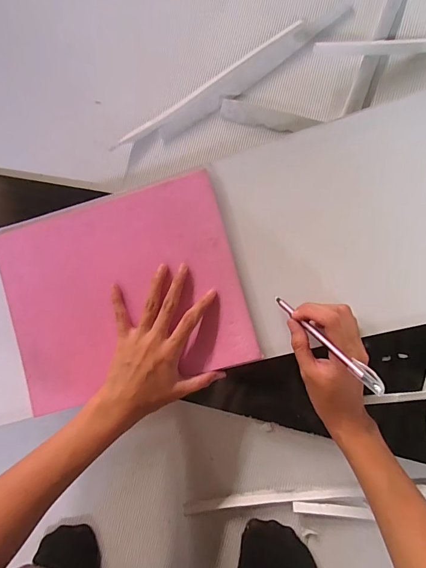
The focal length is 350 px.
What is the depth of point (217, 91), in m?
0.431
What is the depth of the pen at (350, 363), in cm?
31.9
